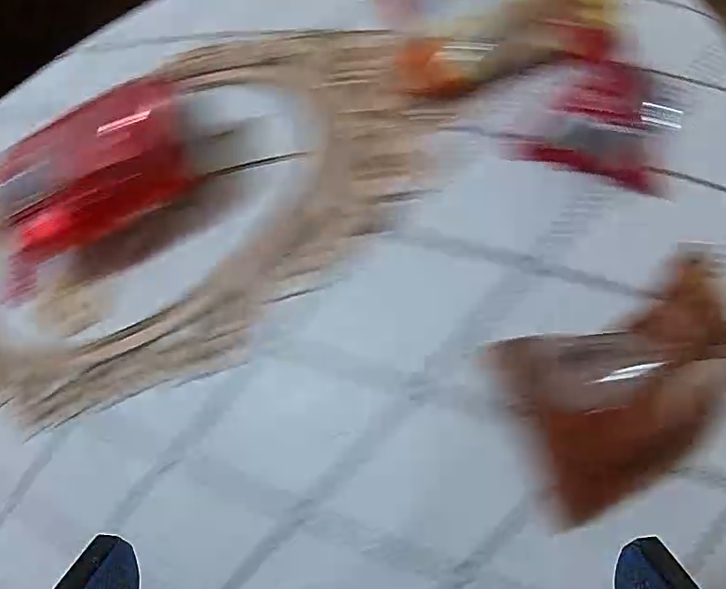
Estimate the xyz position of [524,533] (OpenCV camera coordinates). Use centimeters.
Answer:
(5.4, 7.9, 17.4)

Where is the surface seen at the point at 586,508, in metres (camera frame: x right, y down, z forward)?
(0.075, 0.069, 0.171)

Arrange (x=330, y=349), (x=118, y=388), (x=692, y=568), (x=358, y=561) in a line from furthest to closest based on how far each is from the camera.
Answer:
1. (x=118, y=388)
2. (x=330, y=349)
3. (x=358, y=561)
4. (x=692, y=568)

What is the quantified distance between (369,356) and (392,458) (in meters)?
0.039

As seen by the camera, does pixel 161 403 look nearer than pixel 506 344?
No

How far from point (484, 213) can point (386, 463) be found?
104 millimetres

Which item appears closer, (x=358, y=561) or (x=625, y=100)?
(x=358, y=561)

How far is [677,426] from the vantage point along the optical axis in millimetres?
172

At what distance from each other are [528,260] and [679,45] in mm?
145

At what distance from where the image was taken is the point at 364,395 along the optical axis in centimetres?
20.9

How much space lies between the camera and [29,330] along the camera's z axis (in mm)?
277

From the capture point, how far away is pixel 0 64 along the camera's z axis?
1.318 meters

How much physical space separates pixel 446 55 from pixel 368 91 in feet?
0.139

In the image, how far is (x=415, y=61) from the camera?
0.259 meters

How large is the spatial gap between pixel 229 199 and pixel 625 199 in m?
0.175

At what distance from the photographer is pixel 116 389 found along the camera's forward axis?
0.243m

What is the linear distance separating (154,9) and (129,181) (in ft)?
0.680

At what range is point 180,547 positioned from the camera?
0.676 feet

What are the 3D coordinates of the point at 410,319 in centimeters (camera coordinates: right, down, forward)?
(1.8, 0.9, 21.6)

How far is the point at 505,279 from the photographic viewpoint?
0.693 feet

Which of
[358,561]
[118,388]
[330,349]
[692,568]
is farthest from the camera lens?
[118,388]

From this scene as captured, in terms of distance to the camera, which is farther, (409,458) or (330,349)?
(330,349)

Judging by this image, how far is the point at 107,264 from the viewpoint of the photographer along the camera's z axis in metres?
0.274
